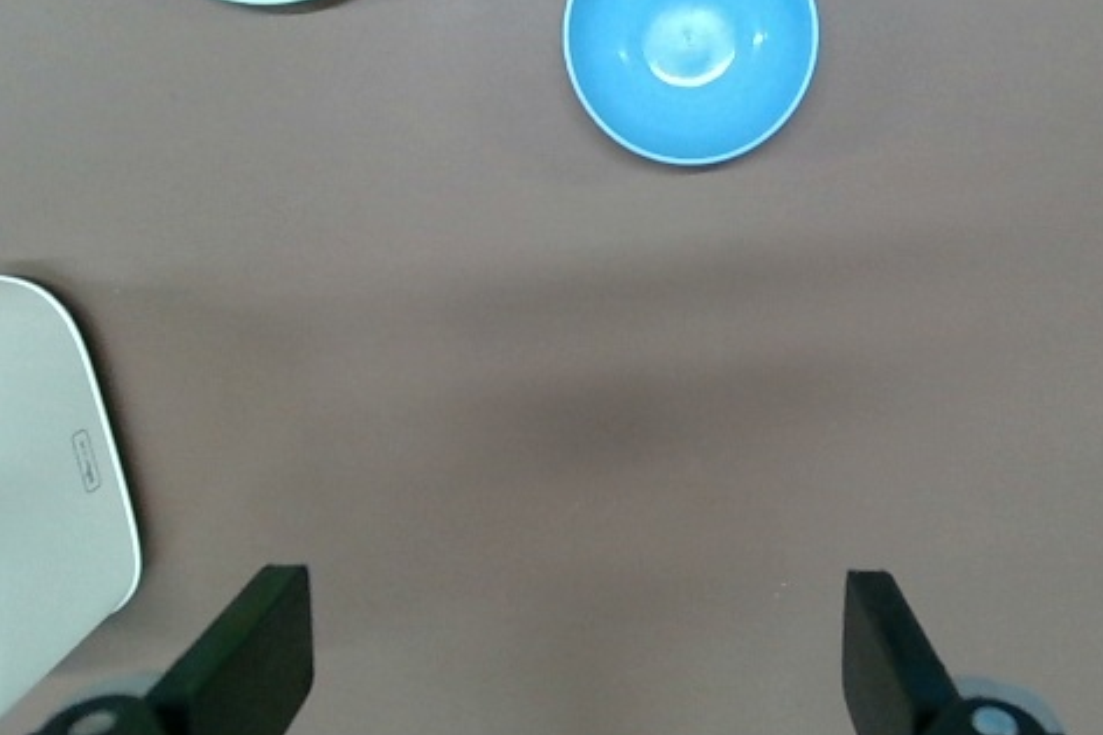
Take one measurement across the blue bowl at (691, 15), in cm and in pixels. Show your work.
Physical size ≈ 13.3 cm
Edge pixels: (565, 35), (817, 35)
Size in the image = 817 − 565 = 252 px
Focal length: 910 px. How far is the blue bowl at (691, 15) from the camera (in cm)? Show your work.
Distance from the camera = focal length × physical size ÷ size in the image = 910 × 13.3 ÷ 252 = 48.0 cm
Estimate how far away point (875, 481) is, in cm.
56.9
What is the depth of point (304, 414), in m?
0.567
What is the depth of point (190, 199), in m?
0.542
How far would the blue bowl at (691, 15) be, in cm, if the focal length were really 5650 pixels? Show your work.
Distance from the camera = focal length × physical size ÷ size in the image = 5650 × 13.3 ÷ 252 = 298.2 cm
